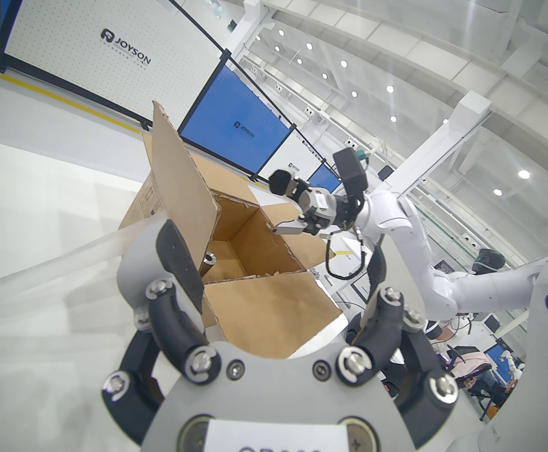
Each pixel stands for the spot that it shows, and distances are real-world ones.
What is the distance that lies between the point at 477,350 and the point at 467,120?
5.82m

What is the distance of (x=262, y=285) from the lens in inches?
12.82

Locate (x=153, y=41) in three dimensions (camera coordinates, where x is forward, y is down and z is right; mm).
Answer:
(1659, -1611, -1096)

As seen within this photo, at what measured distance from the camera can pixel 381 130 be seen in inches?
253.66

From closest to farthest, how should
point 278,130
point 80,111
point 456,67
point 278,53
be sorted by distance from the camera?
point 80,111 → point 278,130 → point 456,67 → point 278,53

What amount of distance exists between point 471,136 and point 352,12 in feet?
16.88

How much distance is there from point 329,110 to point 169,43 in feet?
20.61

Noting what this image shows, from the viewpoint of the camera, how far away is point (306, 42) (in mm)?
6453

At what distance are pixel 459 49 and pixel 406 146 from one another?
8.875ft

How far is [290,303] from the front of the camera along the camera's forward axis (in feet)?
1.10

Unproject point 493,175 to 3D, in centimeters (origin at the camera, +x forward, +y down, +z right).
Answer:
(557.1, -149.3, 632.2)

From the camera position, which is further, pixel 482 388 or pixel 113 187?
pixel 482 388

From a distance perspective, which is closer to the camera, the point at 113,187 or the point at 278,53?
the point at 113,187

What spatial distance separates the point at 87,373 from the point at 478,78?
8150 mm

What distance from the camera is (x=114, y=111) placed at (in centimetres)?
192.2

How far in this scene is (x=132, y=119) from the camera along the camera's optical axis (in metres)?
2.06

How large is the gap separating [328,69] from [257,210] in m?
8.09

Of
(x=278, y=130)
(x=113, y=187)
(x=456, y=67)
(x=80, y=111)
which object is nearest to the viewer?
(x=113, y=187)

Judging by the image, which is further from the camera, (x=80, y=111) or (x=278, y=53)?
(x=278, y=53)

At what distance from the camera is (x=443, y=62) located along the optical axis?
5048mm

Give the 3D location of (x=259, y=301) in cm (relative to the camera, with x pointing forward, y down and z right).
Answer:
(29.3, 10.8, -2.8)

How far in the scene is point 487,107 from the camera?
4.59m

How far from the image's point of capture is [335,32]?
6023mm
